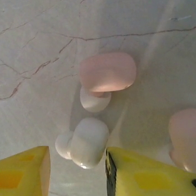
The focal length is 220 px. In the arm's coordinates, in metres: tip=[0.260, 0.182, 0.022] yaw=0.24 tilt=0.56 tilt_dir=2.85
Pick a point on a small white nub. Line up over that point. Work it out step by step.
Small white nub: pixel (63, 144)
Spot straight below the gripper: (78, 158)
Offset right in the image ≈ -0.010 m
Offset up in the image ≈ 0.002 m
Image right, in the arm's axes = (cos(yaw), sin(yaw)) = (cos(0.24), sin(0.24)) = (0.971, 0.238)
Image up, in the arm's axes = (-sin(yaw), cos(yaw)) = (-0.238, 0.971)
Move = offset right × image right + offset up × image up = -0.010 × (0.971, 0.238) + 0.002 × (-0.238, 0.971) = (-0.010, 0.000) m
New position = tip + move = (0.260, 0.182) + (-0.010, 0.000) = (0.250, 0.182) m
Distance to move = √((-0.010)² + 0.000²) = 0.010 m
Already lined up (within 0.02 m)? 0.010 < 0.02, so yes
